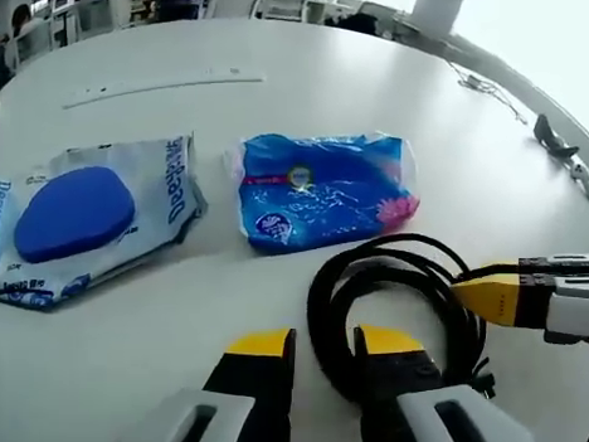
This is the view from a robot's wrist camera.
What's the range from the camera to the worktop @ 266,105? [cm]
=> 27.9 centimetres
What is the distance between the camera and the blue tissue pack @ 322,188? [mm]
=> 190 millimetres
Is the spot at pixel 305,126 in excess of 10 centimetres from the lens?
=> Yes
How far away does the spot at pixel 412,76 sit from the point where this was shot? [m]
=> 0.505 metres
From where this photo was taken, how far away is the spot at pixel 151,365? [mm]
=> 106 millimetres
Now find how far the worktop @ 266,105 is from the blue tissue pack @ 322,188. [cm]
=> 14.8 centimetres
